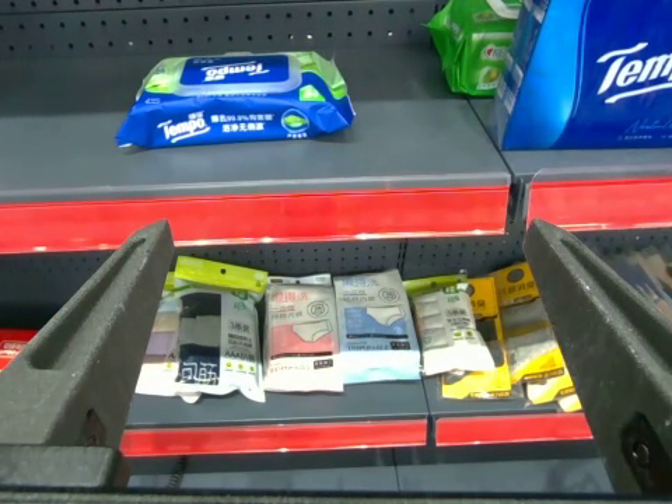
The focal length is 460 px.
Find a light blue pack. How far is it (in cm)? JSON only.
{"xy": [230, 98], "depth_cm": 38.5}
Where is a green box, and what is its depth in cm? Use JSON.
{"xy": [472, 27], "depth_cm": 42.8}
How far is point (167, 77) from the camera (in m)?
0.414
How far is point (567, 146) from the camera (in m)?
0.385
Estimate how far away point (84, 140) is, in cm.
42.3
